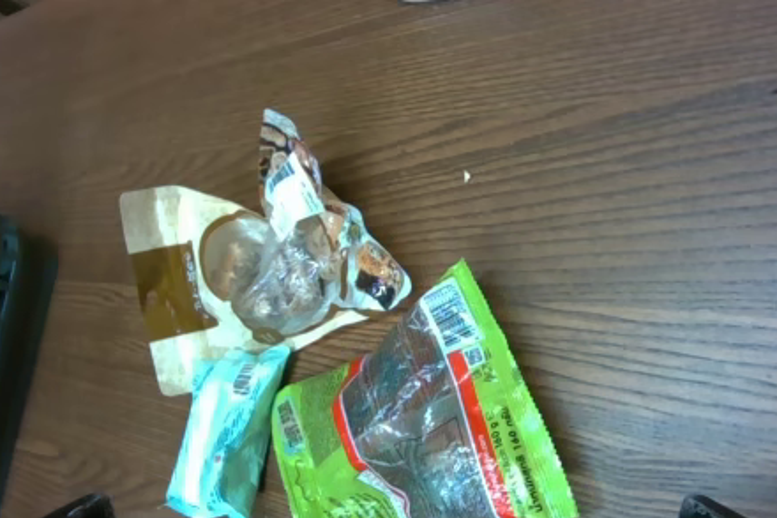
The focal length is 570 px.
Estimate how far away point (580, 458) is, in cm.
30.1
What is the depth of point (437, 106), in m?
0.39
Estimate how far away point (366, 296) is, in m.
0.37
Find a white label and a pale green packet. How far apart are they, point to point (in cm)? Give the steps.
White label: pixel (442, 301), depth: about 32.4 cm
Pale green packet: pixel (218, 467), depth: about 38.3 cm
Difference in the image plane: about 18.2 cm
Depth difference = 38.3 - 32.4 = 5.9 cm
Straight-line distance = sqrt(difference in the image plane^2 + depth difference^2) = sqrt(18.2^2 + 5.9^2) = 19.1 cm
